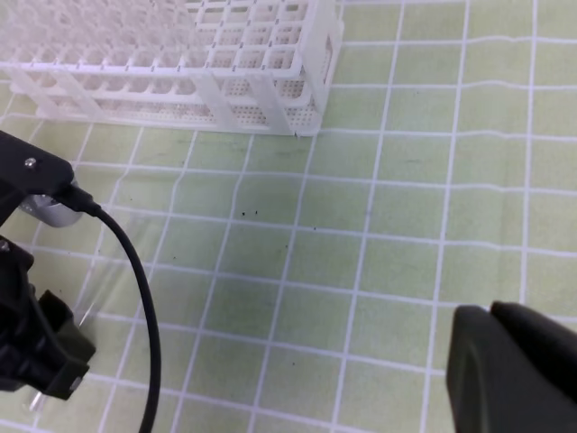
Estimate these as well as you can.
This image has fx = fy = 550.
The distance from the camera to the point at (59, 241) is 40.7 centimeters.
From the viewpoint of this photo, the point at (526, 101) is 36.3 centimeters away.
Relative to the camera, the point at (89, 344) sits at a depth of 36.4 centimeters.
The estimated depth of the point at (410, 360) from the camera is 31.4 centimeters.
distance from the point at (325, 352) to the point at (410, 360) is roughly 4.9 centimeters
